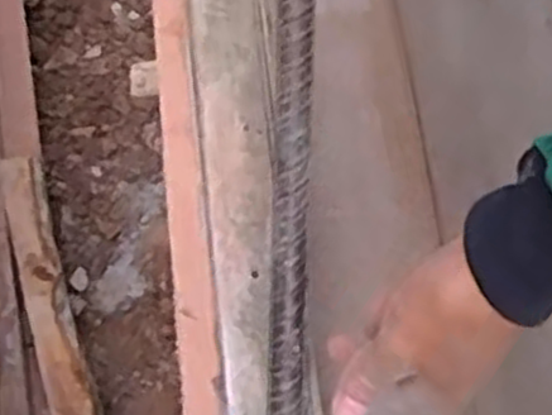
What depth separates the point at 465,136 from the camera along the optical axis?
0.789 meters

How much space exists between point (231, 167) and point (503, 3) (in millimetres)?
291

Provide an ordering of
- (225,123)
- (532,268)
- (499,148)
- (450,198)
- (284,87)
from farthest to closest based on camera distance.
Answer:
(450,198) → (499,148) → (225,123) → (284,87) → (532,268)

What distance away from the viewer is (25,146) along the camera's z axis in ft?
2.794

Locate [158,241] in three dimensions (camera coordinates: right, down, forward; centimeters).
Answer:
(-12.0, 3.4, 95.8)

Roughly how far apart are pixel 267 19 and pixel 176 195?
0.308 m

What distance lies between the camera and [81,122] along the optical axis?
102.3 cm

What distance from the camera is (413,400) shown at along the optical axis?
1.430 feet

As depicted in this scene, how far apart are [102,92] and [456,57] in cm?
42.2

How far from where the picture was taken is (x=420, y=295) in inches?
15.61

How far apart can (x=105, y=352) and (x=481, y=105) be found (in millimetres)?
454

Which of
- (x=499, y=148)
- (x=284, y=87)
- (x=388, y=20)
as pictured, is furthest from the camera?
(x=388, y=20)

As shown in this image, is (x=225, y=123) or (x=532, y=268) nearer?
(x=532, y=268)

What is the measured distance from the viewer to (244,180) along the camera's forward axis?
533 mm

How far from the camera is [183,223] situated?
2.752 ft

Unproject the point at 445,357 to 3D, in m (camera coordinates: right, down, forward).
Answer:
(0.073, 0.064, 0.391)

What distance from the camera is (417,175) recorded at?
0.890 metres

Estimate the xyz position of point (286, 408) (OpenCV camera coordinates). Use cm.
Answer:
(0.6, 10.2, 47.2)

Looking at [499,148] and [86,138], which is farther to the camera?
[86,138]

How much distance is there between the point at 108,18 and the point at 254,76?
56.8 cm

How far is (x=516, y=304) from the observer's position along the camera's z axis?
0.375 meters

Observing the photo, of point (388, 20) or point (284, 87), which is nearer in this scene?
point (284, 87)

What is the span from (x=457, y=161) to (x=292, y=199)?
1.203 feet
